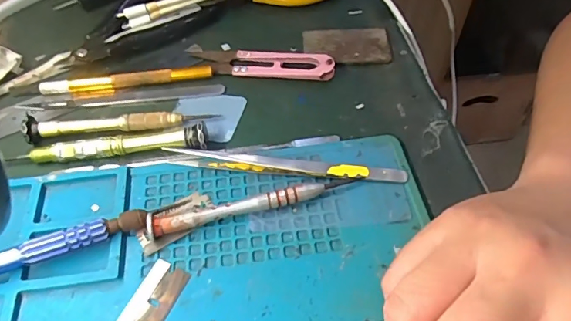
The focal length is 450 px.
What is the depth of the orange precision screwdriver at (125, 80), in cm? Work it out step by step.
Edges: (13, 93), (215, 71)
Physical size across the view ≈ 13.7 cm
Apparent size = √((215 - 13)² + (93 - 71)²) = 203 px
Depth = focal length · physical size / apparent size = 450 · 13.7 / 203 = 30.4 cm
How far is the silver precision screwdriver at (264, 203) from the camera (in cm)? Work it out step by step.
Edges: (145, 224), (356, 181)
Physical size across the view ≈ 11.4 cm
Apparent size = √((356 - 145)² + (224 - 181)²) = 215 px
Depth = focal length · physical size / apparent size = 450 · 11.4 / 215 = 23.9 cm
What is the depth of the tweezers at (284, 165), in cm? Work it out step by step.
Edges: (164, 150), (408, 175)
Physical size across the view ≈ 13.9 cm
Apparent size = √((408 - 164)² + (175 - 150)²) = 245 px
Depth = focal length · physical size / apparent size = 450 · 13.9 / 245 = 25.5 cm
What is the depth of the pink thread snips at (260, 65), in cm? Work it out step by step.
Edges: (191, 56), (335, 65)
Physical size across the view ≈ 9.9 cm
Apparent size = √((335 - 191)² + (65 - 56)²) = 144 px
Depth = focal length · physical size / apparent size = 450 · 9.9 / 144 = 30.9 cm
